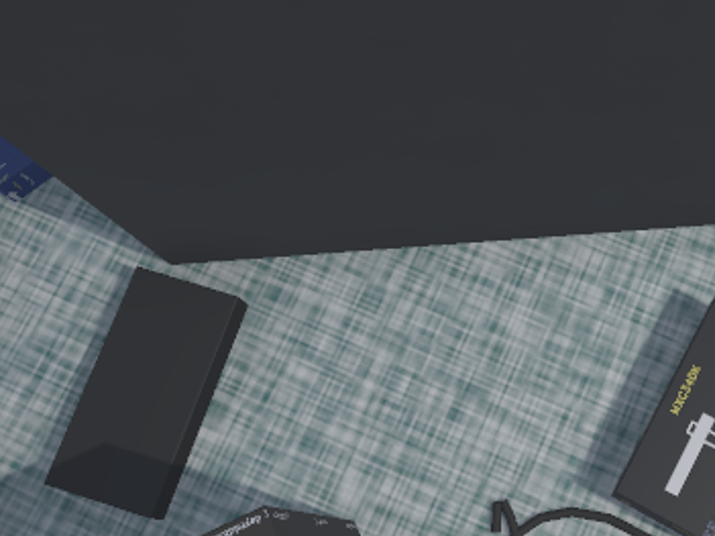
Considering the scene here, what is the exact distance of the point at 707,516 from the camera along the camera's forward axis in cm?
55.3

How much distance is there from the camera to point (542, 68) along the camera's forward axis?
0.43 metres

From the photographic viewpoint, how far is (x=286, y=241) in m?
0.65

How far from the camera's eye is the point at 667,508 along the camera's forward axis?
1.833 feet

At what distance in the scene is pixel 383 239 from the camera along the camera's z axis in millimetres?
651

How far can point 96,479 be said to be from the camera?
640mm
